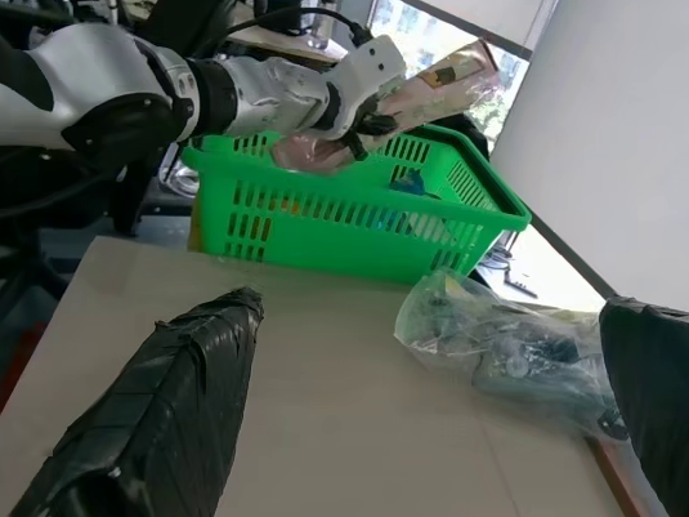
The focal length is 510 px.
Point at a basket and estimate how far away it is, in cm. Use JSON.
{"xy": [357, 221], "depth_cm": 51.4}
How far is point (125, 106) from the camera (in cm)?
28.4
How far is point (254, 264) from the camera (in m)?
0.535
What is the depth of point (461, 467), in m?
0.404
